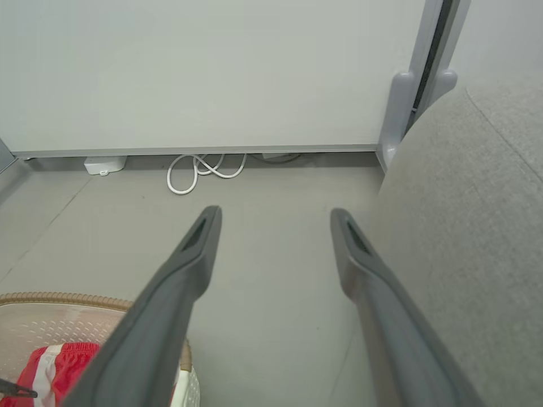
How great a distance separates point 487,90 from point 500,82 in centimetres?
1.5

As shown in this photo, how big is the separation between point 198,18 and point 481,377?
1.889 ft

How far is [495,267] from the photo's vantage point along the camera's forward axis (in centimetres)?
14.8

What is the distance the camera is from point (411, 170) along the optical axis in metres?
0.26

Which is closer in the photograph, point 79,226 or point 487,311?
point 487,311

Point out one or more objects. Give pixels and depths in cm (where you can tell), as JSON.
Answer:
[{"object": "coiled white cable", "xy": [201, 170]}, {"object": "white panel wall", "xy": [172, 68], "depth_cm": 52.8}]

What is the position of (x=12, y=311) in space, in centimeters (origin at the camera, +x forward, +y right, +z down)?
(32.4, -31.1, 12.9)

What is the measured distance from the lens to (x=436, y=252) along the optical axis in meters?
0.20

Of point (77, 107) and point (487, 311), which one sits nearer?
point (487, 311)

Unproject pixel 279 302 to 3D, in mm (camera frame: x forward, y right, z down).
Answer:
(459, 12, 164)

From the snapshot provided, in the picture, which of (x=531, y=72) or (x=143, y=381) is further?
(x=531, y=72)

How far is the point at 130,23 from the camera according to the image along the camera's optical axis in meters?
0.48

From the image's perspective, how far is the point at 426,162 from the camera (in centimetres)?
23.8

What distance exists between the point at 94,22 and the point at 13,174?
550mm

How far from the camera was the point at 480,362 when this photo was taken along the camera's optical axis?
0.14 meters

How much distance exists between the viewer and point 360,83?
0.53m

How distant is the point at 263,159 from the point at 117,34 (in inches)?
15.76

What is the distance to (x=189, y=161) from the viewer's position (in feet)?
2.45
